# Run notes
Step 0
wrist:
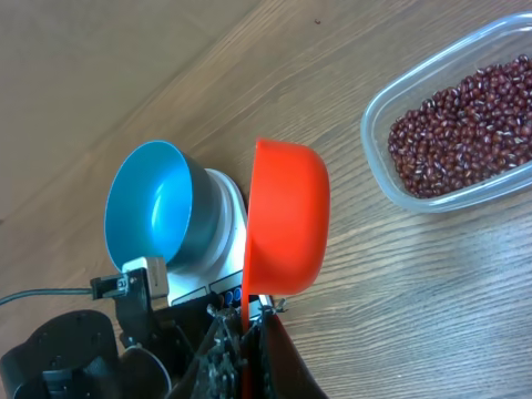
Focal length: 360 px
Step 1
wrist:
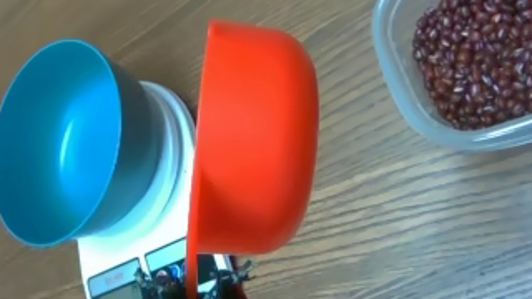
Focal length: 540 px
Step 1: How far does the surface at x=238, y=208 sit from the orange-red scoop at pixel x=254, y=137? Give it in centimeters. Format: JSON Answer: {"result_cm": 1.3}
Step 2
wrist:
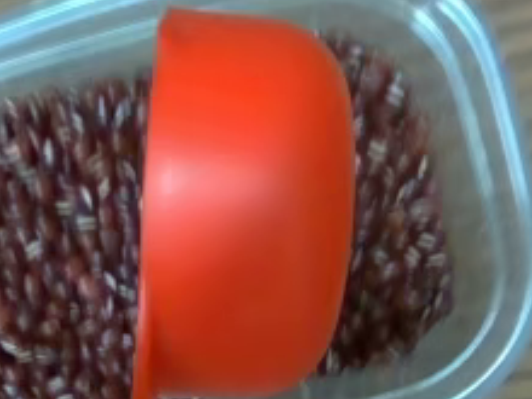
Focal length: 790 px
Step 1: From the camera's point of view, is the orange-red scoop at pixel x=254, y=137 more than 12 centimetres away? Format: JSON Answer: {"result": false}
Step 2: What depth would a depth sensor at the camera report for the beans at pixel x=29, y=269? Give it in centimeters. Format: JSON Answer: {"result_cm": 20.4}
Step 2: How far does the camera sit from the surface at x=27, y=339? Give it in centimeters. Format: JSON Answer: {"result_cm": 20.0}
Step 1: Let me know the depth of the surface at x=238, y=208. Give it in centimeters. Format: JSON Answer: {"result_cm": 9.6}
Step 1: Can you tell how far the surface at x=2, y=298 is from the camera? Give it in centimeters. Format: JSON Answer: {"result_cm": 57.6}
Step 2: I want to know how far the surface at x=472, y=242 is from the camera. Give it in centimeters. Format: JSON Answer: {"result_cm": 19.7}
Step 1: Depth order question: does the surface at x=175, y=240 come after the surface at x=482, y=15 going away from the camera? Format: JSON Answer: {"result": true}
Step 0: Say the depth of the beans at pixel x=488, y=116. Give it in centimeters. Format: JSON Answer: {"result_cm": 28.5}
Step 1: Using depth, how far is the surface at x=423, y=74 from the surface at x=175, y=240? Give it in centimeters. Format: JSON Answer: {"result_cm": 22.9}
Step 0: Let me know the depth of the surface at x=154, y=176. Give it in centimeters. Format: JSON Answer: {"result_cm": 48.1}
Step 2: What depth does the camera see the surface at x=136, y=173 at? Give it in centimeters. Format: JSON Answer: {"result_cm": 20.6}
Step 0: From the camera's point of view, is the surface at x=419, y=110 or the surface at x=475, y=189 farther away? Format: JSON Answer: {"result": "surface at x=419, y=110"}
